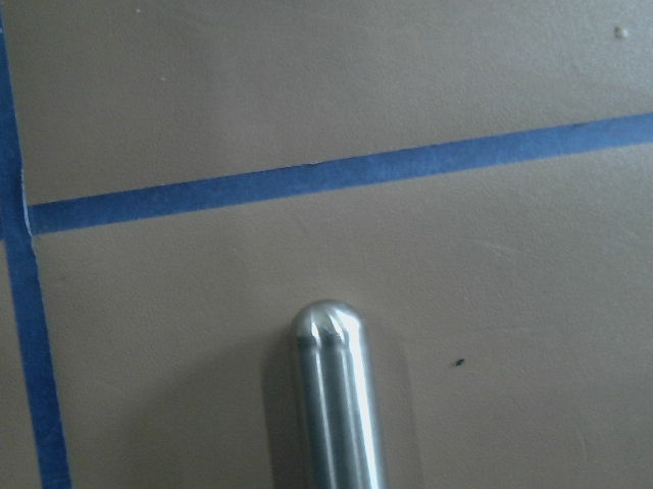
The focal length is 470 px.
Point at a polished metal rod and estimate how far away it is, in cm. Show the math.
Pixel: (334, 372)
Edges: (300, 401), (373, 392)
Size in the image = √((373 − 300)² + (401 − 392)²) = 74 px
Real size ≈ 2.3 cm
Distance from the camera = focal length × real size ÷ size in the image = 470 × 2.3 ÷ 74 = 14.6 cm
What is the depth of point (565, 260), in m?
0.156
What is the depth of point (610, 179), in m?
0.157
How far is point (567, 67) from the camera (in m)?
0.157
